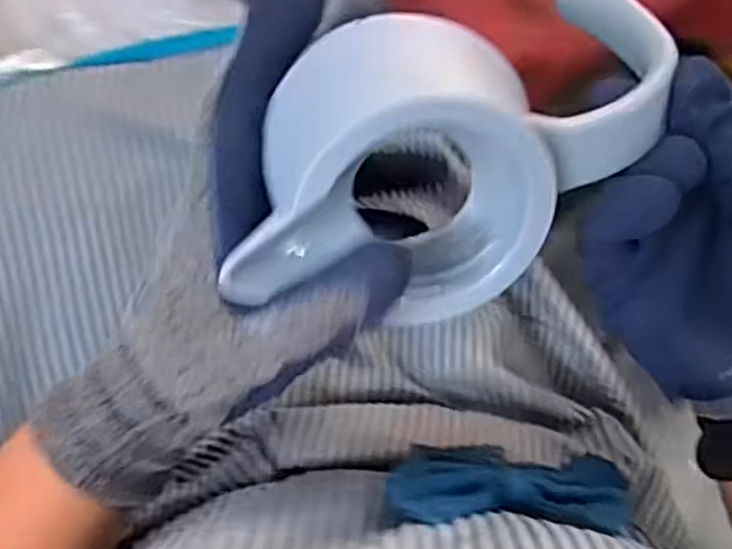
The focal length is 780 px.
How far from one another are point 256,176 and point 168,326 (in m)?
0.06

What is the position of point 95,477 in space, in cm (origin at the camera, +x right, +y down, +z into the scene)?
(-9.3, 7.1, 27.9)

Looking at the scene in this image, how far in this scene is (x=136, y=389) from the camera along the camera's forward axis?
27.4cm

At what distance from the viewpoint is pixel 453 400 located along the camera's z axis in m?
0.43

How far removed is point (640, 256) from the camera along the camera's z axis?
29.1cm

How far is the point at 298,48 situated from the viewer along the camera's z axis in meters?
0.26

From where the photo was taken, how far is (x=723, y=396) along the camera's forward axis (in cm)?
26.4

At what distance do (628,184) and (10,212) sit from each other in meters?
0.31

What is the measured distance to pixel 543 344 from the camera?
464 millimetres

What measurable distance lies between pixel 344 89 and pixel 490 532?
0.501ft

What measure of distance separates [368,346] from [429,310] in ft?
0.49

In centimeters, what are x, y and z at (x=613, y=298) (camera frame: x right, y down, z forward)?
(9.6, 0.9, 29.4)

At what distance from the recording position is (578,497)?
26.2 centimetres

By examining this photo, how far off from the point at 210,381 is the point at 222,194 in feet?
0.20

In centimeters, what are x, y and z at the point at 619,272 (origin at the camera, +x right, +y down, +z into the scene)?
(9.7, -0.1, 29.2)

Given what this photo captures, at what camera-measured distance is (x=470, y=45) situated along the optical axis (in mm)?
264

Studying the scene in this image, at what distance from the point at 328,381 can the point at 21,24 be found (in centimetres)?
38.8

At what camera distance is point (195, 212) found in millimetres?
263
